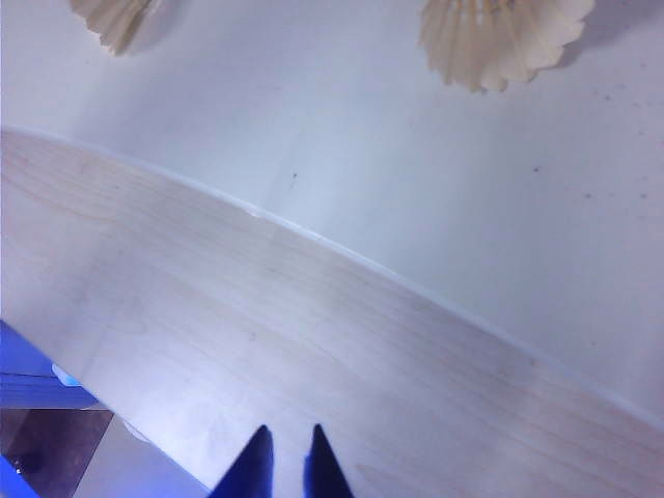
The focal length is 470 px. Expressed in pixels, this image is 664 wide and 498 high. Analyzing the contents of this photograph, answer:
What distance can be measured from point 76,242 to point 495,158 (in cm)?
33.1

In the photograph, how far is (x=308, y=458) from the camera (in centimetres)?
25.1

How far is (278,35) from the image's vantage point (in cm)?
26.5

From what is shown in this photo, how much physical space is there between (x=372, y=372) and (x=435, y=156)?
0.117 metres

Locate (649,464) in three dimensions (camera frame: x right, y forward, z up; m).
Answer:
(0.127, 0.191, -0.088)

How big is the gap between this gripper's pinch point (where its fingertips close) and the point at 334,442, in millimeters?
165

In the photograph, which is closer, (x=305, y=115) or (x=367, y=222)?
(x=367, y=222)

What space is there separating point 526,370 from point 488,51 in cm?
14.5

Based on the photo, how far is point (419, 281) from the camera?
0.192 meters

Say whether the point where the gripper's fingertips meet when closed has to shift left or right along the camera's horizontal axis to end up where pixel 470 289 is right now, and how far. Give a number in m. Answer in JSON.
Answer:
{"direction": "right", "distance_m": 0.060}

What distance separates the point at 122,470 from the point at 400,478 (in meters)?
1.004

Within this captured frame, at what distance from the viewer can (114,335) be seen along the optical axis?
13.08 inches

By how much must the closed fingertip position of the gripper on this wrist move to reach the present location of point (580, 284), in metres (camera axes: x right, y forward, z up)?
(0.094, 0.072, 0.024)

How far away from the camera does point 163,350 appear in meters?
0.311

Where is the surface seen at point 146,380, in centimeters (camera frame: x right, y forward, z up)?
(-12.5, 31.0, -8.7)

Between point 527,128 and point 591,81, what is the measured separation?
0.095 ft

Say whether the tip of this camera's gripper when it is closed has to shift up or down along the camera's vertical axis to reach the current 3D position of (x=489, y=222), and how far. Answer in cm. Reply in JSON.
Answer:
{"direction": "up", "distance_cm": 4.7}

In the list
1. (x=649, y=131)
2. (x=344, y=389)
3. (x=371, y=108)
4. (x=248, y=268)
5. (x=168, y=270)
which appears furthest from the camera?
(x=168, y=270)

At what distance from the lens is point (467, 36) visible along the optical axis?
0.212m

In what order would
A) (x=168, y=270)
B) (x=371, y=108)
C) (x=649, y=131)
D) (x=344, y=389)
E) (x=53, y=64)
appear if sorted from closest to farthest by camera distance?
(x=649, y=131) → (x=371, y=108) → (x=344, y=389) → (x=168, y=270) → (x=53, y=64)

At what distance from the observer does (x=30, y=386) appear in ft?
2.701

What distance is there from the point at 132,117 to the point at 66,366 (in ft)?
0.613

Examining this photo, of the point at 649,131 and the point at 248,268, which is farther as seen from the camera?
the point at 248,268

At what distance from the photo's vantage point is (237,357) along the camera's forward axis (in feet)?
0.938

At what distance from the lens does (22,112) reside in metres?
0.358

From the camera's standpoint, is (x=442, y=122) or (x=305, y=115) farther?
(x=305, y=115)

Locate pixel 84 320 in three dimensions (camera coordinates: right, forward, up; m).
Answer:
(-0.186, 0.349, -0.054)
